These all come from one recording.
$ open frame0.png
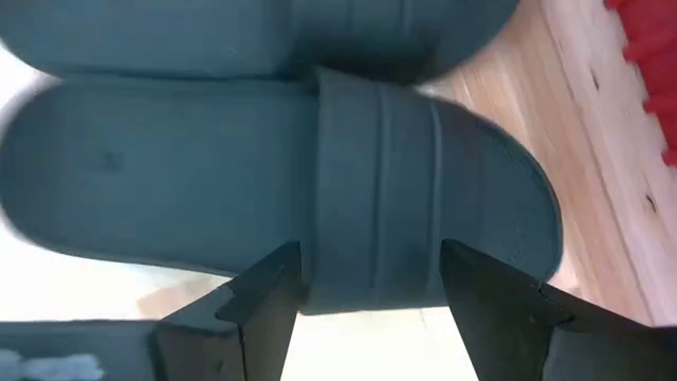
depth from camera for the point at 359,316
The camera is 175 millimeters from the point at 359,316.
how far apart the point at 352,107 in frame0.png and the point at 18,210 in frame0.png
That's roughly 130 millimeters.
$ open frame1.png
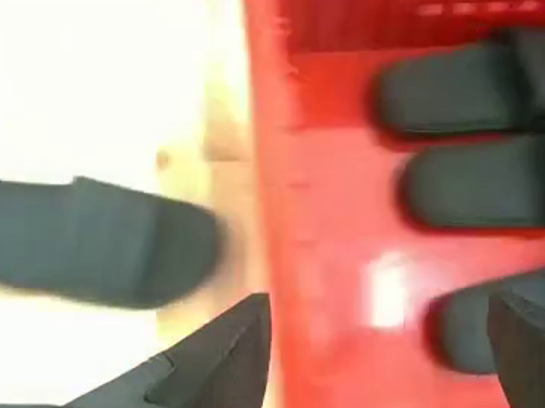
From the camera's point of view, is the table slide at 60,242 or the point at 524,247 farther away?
The farther one is the point at 524,247.
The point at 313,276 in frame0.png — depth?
Roughly 112 millimeters.
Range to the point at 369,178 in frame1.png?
It's 452 millimeters away.
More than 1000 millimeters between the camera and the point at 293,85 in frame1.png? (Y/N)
N
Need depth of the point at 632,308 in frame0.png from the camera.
It's about 191 millimeters away.
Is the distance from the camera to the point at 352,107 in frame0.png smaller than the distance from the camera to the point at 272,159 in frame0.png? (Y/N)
Y
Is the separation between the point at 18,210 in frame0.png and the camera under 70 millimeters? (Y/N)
N
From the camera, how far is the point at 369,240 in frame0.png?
Depth: 115 millimeters.
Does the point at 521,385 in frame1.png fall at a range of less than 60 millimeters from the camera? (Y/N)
N
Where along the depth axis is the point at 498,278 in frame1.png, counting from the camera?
Somewhere near 428 millimeters.
